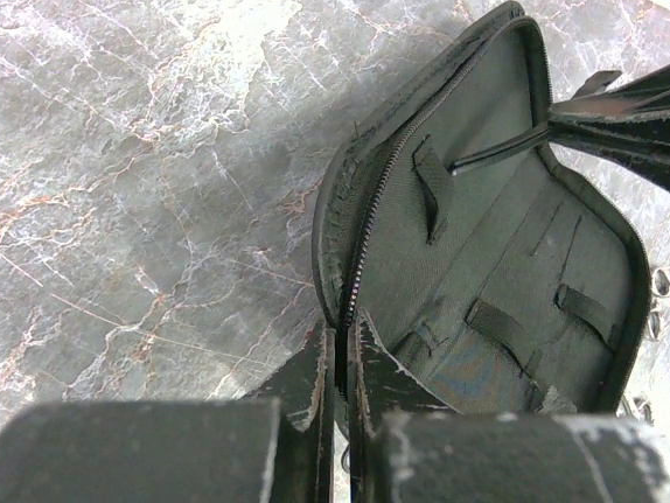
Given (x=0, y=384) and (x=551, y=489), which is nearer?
(x=551, y=489)

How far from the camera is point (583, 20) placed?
0.306 metres

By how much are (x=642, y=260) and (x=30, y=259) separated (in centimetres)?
32.9

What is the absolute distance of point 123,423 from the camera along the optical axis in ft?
0.109

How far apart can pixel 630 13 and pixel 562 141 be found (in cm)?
20.7

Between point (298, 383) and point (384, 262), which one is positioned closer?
point (298, 383)

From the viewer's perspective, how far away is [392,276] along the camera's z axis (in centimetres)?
17.6

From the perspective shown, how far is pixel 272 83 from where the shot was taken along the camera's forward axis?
0.204 m

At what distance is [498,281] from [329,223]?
5.15 inches

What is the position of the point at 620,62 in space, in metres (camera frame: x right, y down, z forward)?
(0.207, -0.137, 0.324)

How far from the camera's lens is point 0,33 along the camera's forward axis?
0.160 metres

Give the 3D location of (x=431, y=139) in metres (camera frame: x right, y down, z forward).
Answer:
(0.037, -0.043, 0.177)

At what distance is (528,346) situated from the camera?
0.230 meters

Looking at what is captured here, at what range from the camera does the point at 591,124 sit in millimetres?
195

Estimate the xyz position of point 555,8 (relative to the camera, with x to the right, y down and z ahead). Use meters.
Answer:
(0.143, -0.158, 0.293)

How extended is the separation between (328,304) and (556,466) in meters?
0.100

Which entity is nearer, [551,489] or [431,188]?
[551,489]

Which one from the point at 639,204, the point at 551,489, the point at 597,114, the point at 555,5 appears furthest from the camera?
the point at 639,204

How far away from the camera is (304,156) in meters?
0.209

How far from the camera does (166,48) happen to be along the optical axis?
184 mm

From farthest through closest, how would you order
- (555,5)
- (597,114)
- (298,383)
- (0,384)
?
(555,5) > (597,114) > (0,384) > (298,383)

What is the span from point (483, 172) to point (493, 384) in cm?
10.4
